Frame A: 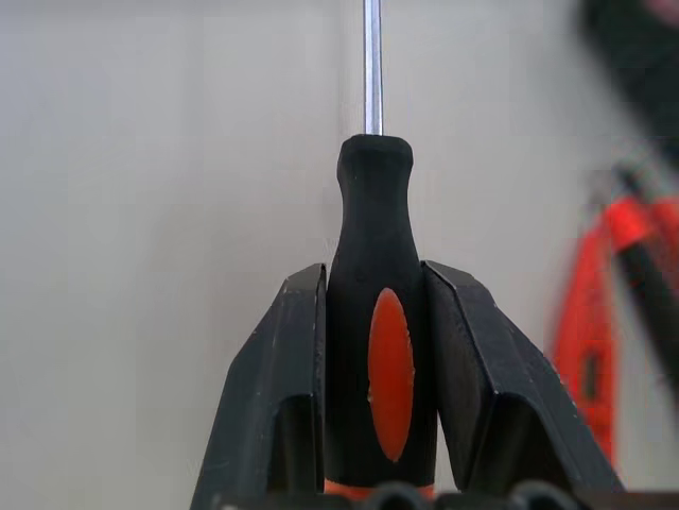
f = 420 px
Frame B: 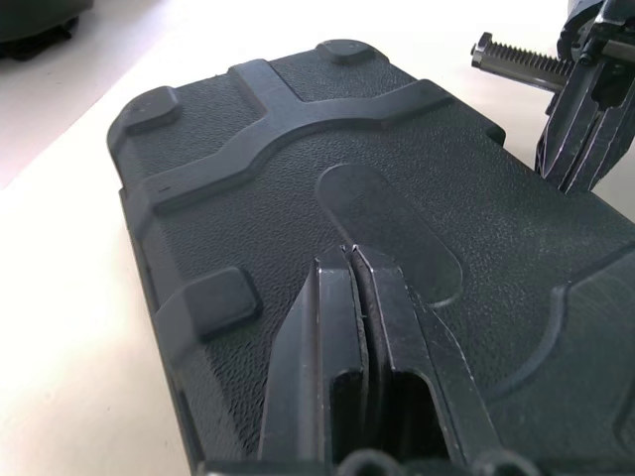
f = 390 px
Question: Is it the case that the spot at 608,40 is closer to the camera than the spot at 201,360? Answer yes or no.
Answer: no

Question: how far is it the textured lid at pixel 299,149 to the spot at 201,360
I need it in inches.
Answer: 3.3

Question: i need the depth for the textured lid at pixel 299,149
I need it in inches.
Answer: 5.7

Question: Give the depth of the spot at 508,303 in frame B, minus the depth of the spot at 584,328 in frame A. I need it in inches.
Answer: -1.3

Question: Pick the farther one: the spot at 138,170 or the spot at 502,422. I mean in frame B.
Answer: spot at 138,170

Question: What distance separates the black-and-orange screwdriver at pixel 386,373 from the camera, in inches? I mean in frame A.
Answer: 2.9

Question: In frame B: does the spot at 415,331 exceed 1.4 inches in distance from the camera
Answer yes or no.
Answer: yes

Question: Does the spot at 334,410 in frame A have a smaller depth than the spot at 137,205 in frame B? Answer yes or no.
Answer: yes

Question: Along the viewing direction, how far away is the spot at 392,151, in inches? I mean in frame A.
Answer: 3.7

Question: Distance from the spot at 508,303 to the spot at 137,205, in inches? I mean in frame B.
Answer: 4.7

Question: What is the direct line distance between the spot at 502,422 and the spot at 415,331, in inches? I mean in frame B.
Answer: 1.6

